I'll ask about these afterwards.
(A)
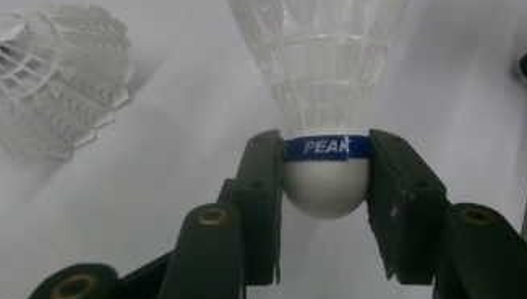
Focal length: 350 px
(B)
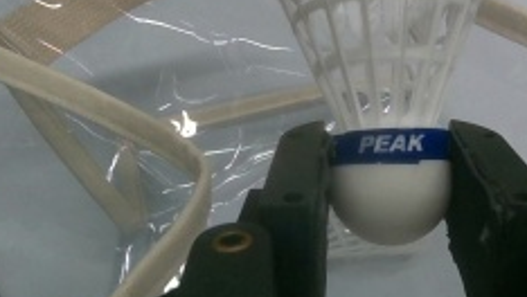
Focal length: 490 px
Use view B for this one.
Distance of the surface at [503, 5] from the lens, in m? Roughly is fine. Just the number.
0.13
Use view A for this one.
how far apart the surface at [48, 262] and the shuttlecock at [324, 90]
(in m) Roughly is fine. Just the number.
0.13
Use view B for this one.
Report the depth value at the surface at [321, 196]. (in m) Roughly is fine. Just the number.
0.08
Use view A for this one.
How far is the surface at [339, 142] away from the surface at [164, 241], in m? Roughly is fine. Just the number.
0.10
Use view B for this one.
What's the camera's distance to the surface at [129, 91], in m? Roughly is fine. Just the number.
0.31
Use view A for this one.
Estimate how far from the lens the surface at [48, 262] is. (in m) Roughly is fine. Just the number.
0.14
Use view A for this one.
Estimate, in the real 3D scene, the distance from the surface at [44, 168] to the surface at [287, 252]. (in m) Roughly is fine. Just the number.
0.11
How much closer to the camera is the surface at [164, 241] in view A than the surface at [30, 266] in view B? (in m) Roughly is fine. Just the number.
0.12
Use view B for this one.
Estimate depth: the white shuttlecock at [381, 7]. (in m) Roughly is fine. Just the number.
0.09
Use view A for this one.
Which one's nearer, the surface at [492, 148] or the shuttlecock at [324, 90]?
shuttlecock at [324, 90]
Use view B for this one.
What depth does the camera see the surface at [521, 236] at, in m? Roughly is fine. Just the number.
0.07
